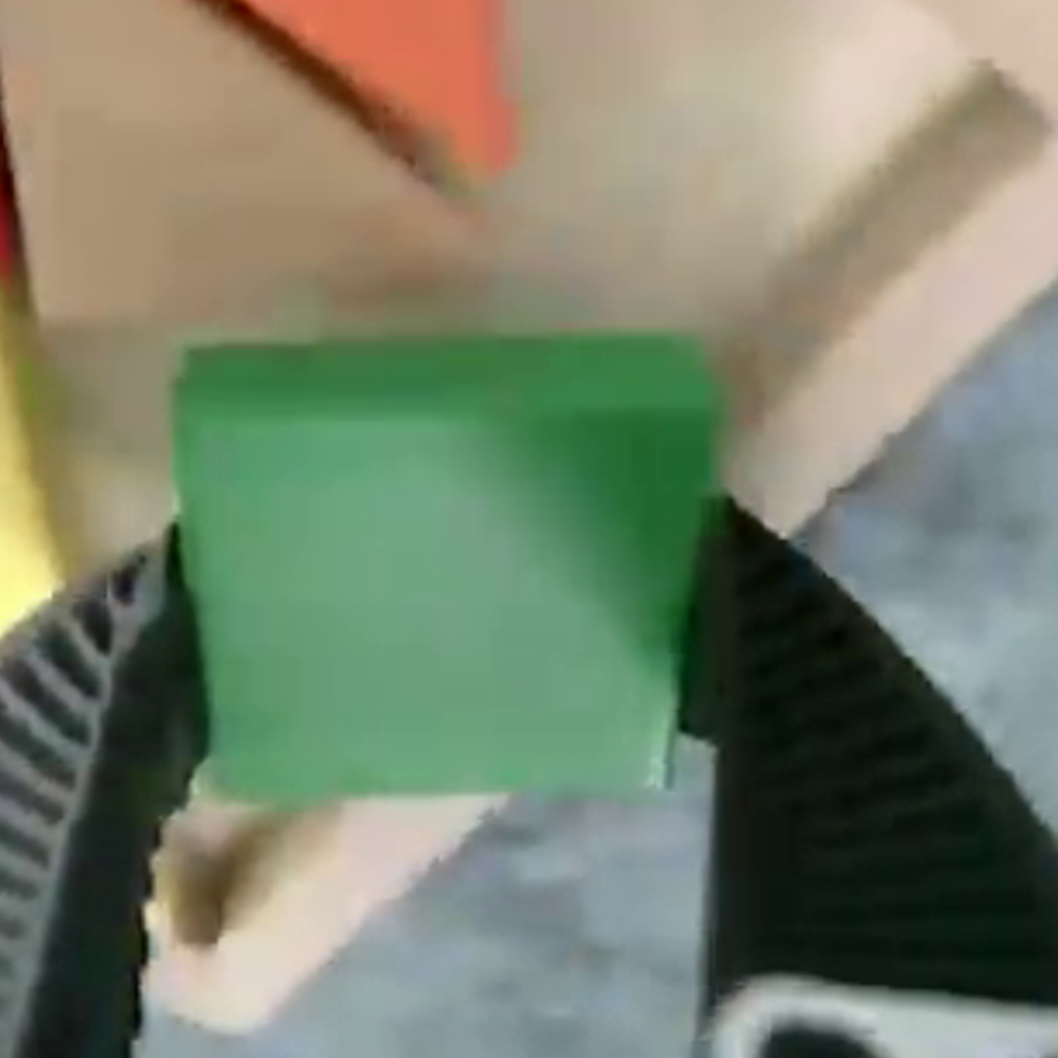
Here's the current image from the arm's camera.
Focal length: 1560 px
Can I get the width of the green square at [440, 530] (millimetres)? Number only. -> 37
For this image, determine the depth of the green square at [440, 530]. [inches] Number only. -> 4.4
